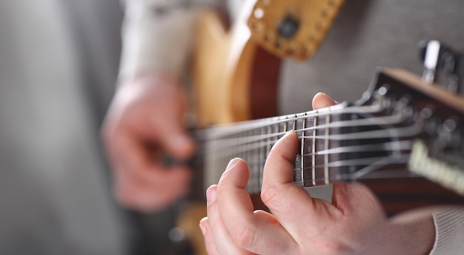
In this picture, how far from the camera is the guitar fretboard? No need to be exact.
37 in

